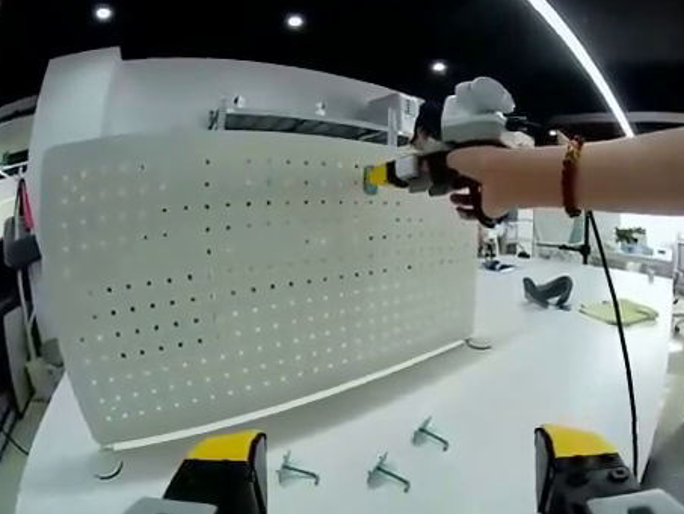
Between the point at [313, 454] and the point at [553, 61], the one that lies farther from the camera is the point at [553, 61].
Between the point at [295, 124] and the point at [231, 280], the one that lies farther from the camera is the point at [295, 124].
Between the point at [592, 274] and the point at [462, 283], the one that lies farther from the camera is the point at [592, 274].
From where the picture was taken, the point at [290, 253] is about 41 centimeters away.
The direct distance between the point at [553, 61] and the point at [462, 283] works out to 386 centimeters.
